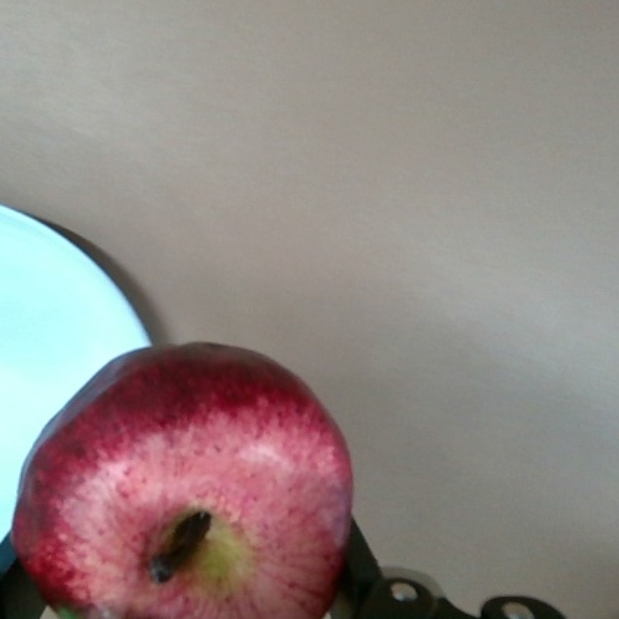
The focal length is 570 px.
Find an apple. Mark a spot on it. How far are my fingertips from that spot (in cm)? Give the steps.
Where the fingertips would meet: at (189, 546), depth ≈ 16.4 cm
Apple: at (183, 512), depth ≈ 11.3 cm
Ahead = object depth - fingertip depth = 11.3 - 16.4 = -5.1 cm
Right of the fingertips ≈ 0.2 cm
Down from the fingertips ≈ -2.6 cm
Straight-line distance = √(ahead² + right² + down²) = √((-5.1)² + 0.2² + (-2.6)²) = 5.7 cm
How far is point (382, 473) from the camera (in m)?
0.292
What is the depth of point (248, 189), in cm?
26.0
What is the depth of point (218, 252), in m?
0.266
